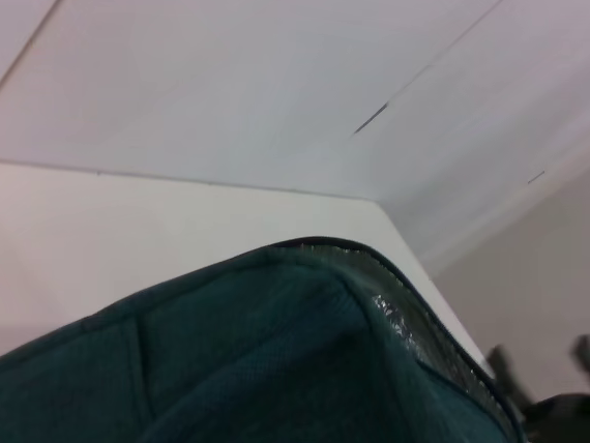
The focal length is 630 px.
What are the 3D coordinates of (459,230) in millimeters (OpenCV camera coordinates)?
(363, 20, 1402)

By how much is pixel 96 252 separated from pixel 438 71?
388 millimetres

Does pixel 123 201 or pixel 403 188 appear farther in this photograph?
pixel 403 188

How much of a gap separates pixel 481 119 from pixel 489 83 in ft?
0.338

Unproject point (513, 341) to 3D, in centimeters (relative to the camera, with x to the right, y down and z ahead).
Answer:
(58.9, 32.3, 171.1)

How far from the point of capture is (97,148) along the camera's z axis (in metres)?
0.465

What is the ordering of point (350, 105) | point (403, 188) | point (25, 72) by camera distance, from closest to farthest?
point (25, 72) < point (350, 105) < point (403, 188)

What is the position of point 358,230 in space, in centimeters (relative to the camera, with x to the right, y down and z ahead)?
(8.1, 1.1, 79.9)

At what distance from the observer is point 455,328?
32.64 inches

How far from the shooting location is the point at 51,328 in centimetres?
37.3

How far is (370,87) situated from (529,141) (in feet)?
1.820

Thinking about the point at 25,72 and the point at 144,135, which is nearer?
the point at 25,72

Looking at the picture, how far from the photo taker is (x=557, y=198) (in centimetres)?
163.9

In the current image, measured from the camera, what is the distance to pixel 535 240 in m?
1.671

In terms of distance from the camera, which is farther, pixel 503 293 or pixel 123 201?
pixel 503 293

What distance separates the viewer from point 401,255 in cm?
85.1

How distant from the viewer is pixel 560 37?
0.731m

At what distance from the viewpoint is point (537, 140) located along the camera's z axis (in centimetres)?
107.7

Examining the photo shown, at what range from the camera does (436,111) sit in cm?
73.2

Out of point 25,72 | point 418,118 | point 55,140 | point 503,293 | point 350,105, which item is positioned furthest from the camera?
point 503,293

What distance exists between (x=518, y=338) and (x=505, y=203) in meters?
0.487

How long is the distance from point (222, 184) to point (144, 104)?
17.8 centimetres

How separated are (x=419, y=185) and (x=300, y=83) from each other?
0.462 metres
